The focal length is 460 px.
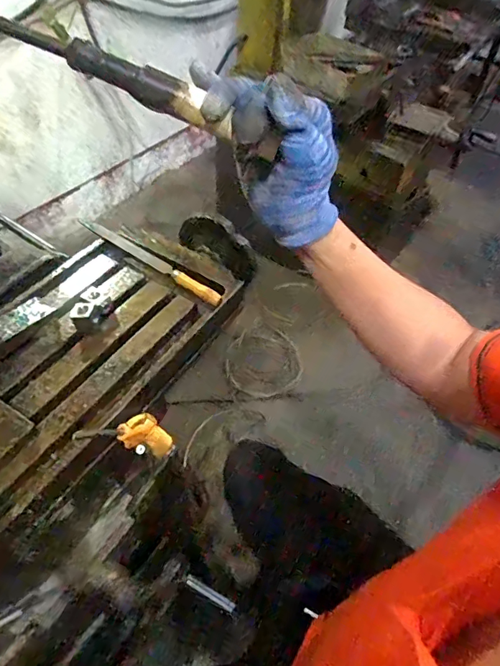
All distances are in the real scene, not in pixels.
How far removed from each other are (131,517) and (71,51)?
0.524 meters

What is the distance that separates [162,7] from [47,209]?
0.957 m

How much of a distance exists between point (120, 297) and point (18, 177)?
4.698 ft

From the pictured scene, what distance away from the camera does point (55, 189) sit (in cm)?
189.7

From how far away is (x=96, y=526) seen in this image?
0.586 meters

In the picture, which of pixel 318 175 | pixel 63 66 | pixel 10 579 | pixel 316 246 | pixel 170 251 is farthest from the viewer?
pixel 63 66

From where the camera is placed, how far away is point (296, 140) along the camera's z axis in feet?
0.952

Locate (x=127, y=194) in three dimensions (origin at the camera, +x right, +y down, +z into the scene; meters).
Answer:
(-0.588, -0.665, 2.186)

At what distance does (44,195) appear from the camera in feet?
6.149

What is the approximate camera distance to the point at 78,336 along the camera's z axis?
590 millimetres

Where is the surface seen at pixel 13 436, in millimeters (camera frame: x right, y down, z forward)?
(-247, 109, 479)

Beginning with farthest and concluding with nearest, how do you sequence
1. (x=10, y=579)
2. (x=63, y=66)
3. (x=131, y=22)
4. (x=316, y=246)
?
(x=131, y=22)
(x=63, y=66)
(x=10, y=579)
(x=316, y=246)

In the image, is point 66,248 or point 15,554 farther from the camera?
point 66,248

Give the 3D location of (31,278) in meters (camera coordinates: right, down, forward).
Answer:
(-0.309, -0.077, 0.646)

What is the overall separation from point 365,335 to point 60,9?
5.800ft

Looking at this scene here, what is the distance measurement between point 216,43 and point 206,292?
2.018 meters

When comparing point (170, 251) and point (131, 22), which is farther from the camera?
point (131, 22)

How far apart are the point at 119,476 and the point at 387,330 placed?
406 millimetres

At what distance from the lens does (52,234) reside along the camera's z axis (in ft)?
6.457

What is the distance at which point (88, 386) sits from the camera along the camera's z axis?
21.30 inches

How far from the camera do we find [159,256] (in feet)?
2.272

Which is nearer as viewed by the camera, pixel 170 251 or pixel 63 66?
pixel 170 251

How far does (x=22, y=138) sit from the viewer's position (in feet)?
5.454
